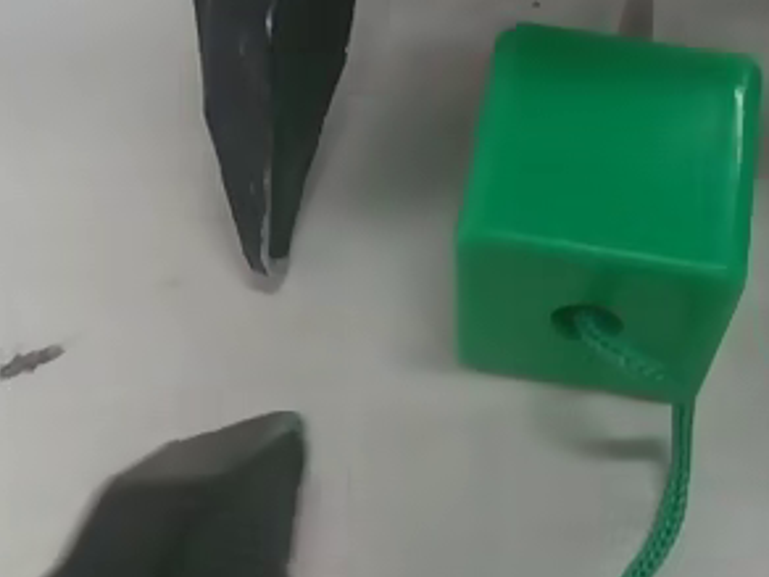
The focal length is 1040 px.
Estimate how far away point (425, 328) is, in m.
0.12
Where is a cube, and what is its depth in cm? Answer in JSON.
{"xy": [607, 201], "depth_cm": 10.0}
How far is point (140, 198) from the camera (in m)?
0.13
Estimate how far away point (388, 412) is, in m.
0.12
